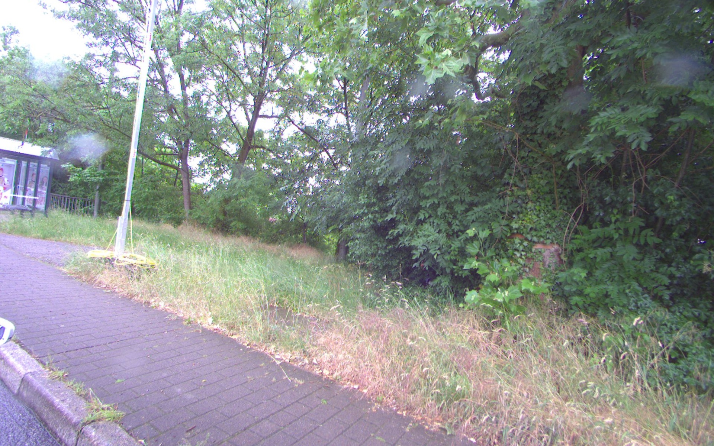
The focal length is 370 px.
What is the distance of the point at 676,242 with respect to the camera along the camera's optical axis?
11.4ft

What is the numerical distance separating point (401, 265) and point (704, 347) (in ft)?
13.0

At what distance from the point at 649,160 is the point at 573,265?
1282 mm

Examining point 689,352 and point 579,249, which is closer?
point 689,352

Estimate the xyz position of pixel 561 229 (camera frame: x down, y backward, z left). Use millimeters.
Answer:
(-44, -4103, -2269)

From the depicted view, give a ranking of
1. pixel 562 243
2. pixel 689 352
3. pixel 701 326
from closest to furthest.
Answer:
1. pixel 689 352
2. pixel 701 326
3. pixel 562 243

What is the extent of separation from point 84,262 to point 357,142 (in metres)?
4.71

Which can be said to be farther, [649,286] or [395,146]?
[395,146]

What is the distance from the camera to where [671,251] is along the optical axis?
3506 millimetres

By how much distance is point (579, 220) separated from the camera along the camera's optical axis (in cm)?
419

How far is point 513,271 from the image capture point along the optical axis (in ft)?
12.2

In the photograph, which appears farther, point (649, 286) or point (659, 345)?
point (649, 286)

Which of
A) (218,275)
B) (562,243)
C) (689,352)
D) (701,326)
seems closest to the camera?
(689,352)

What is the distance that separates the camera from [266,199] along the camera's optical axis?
14.0 meters

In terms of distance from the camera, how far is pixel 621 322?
11.5 feet

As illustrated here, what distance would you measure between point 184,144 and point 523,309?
47.7ft

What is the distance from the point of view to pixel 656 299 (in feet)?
12.9

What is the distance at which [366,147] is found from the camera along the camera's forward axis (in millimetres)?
4953

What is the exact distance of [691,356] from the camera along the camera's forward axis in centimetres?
326

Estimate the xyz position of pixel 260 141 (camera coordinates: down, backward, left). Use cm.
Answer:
(-380, -1582, 424)

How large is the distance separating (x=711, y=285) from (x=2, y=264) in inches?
390

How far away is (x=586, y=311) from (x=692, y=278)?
0.94 metres

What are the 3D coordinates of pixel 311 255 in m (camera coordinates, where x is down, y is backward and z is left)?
(0.84, -14.09, 1.82)
